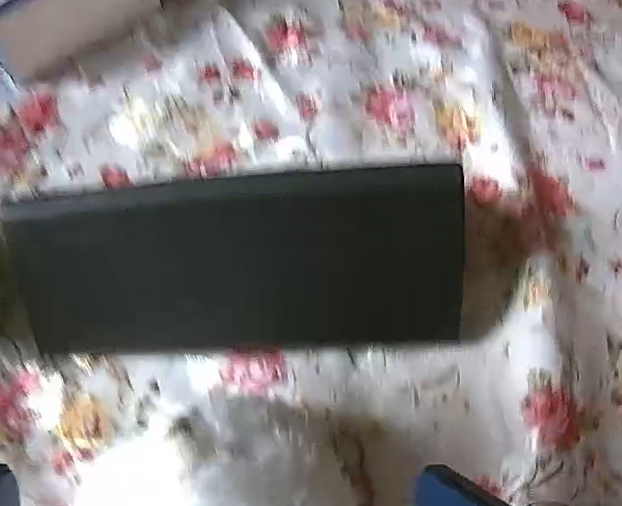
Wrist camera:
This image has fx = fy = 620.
camera proximity the spot at (x=147, y=239) vs the spot at (x=281, y=102): the spot at (x=147, y=239)
the spot at (x=432, y=430) range from camera: 20.9 centimeters
farther from camera (the spot at (x=21, y=113) vs the spot at (x=313, y=492)): the spot at (x=21, y=113)
d_depth(the spot at (x=137, y=355), the spot at (x=344, y=495)): 5.4 centimeters
